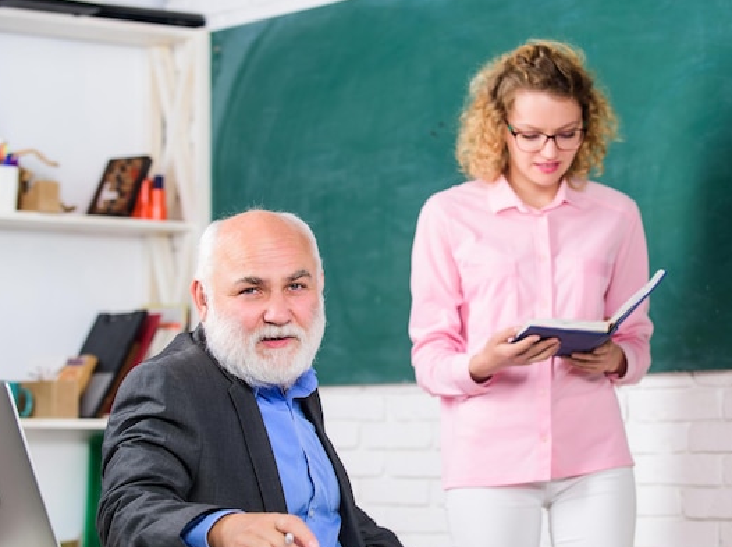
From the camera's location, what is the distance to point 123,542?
5.96 ft

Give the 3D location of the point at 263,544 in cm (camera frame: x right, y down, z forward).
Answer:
(-12, 32, 164)

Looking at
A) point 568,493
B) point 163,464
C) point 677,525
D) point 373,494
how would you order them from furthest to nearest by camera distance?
point 373,494
point 677,525
point 568,493
point 163,464

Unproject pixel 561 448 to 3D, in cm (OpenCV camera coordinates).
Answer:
(41, 37, 298)

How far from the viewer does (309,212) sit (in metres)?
4.54

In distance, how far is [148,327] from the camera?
475 centimetres

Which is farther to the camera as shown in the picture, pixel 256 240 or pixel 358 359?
pixel 358 359

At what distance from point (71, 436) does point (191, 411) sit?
2870mm

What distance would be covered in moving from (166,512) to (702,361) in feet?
6.88

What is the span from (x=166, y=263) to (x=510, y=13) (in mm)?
1593

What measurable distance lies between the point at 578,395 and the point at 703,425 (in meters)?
0.67

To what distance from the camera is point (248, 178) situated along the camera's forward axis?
474cm

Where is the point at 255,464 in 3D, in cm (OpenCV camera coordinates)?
(-16, 28, 206)

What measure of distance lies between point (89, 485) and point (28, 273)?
0.75m

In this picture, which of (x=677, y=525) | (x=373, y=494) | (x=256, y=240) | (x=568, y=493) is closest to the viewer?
(x=256, y=240)

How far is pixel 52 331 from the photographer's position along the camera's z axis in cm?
478

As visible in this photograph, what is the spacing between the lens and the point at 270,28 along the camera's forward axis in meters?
4.72

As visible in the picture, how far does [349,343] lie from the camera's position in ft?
14.4

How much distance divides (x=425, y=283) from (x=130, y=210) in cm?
194

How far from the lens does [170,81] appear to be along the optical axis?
196 inches

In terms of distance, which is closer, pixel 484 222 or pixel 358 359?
pixel 484 222

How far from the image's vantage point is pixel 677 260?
3633 millimetres

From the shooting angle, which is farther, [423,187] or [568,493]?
[423,187]
